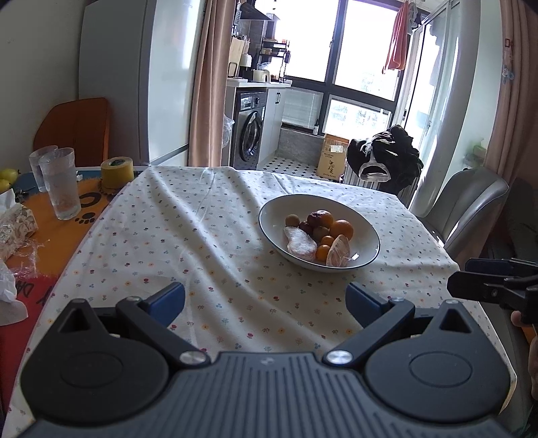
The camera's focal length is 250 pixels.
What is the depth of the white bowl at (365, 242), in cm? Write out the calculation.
Physical span: about 20.2 cm
Edge pixels: (258, 218), (379, 249)
Span in pixels = sqrt((379 - 258)^2 + (249 - 218)^2) = 125 px
Distance from the camera = focal length * physical span / span in pixels = 250 * 20.2 / 125 = 40.4 cm
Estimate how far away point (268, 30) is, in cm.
228.5
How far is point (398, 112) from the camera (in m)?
2.256
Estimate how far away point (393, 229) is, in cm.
49.9
